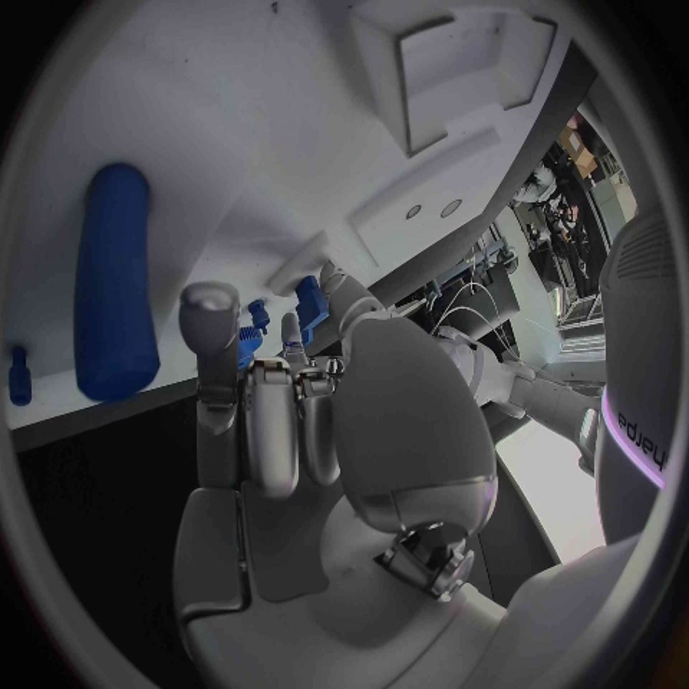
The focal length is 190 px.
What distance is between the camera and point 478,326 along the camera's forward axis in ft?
3.844

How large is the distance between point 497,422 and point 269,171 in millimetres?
3078

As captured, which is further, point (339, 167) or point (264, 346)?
point (264, 346)

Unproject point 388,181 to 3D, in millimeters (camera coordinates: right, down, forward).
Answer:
(28, -73, 92)

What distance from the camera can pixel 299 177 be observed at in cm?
6.3

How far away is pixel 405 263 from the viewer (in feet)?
0.876

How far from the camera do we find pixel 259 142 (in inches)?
1.59

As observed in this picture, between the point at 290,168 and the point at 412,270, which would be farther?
the point at 412,270

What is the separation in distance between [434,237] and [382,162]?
0.516 feet

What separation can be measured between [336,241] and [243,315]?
0.086 m

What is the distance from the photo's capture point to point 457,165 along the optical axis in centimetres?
8.6

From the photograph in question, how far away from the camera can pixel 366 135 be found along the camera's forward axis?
0.059m

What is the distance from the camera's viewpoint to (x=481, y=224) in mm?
260

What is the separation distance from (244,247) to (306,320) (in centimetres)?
6.0

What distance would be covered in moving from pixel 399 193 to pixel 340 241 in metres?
0.047

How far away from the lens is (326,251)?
0.394 feet

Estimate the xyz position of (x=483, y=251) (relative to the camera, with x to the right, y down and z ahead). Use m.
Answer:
(0.970, -0.496, 1.032)

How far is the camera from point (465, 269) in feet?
3.845

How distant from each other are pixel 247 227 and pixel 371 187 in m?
0.066

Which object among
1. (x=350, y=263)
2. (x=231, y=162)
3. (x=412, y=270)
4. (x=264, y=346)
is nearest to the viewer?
(x=231, y=162)

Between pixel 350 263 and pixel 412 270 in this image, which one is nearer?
pixel 350 263

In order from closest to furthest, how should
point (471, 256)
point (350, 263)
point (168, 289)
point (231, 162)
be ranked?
point (231, 162) → point (168, 289) → point (350, 263) → point (471, 256)

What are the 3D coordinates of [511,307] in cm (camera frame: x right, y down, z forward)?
(124.4, -20.7, 105.2)
